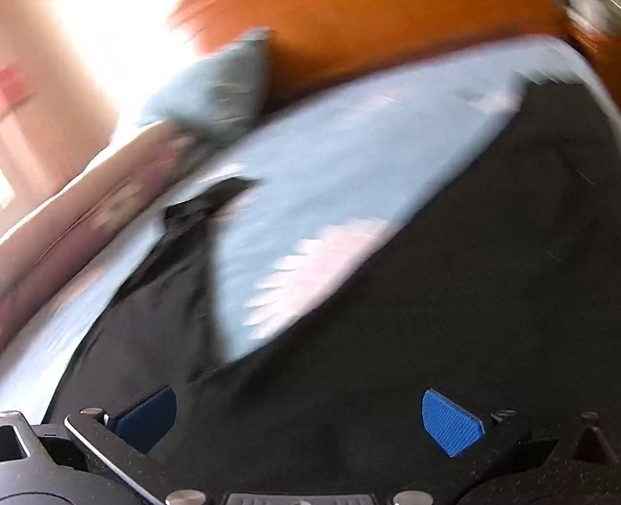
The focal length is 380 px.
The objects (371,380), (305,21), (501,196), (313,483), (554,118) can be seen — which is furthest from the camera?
(305,21)

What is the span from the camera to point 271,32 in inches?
41.20

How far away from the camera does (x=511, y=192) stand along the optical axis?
29.1 centimetres

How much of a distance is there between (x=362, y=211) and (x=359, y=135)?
264 millimetres

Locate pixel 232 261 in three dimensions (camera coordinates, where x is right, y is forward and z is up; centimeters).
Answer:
(-8.9, 41.9, -1.0)

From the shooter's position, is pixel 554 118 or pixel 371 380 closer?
pixel 371 380

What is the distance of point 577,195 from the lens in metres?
0.251

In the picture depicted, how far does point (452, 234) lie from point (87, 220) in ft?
2.809

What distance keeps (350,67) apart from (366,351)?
38.80 inches

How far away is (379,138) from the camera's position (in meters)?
0.539

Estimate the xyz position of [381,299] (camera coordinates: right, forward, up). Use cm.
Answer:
(5.0, 25.9, -3.3)

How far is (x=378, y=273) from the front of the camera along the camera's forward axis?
28.4 cm

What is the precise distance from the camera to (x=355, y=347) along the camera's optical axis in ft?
0.764

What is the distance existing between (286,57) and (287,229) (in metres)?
0.884

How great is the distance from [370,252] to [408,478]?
0.201 m

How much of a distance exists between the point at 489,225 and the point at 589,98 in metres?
0.337

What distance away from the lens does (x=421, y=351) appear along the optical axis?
20.8 centimetres

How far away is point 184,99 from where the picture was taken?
3.455 ft

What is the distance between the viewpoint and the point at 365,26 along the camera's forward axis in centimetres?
90.7

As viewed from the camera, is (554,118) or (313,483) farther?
(554,118)

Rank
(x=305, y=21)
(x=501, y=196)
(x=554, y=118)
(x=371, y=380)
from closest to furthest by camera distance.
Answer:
(x=371, y=380)
(x=501, y=196)
(x=554, y=118)
(x=305, y=21)

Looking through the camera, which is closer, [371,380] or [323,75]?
[371,380]

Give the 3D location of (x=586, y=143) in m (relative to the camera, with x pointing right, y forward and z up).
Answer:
(0.286, 0.302, 0.124)
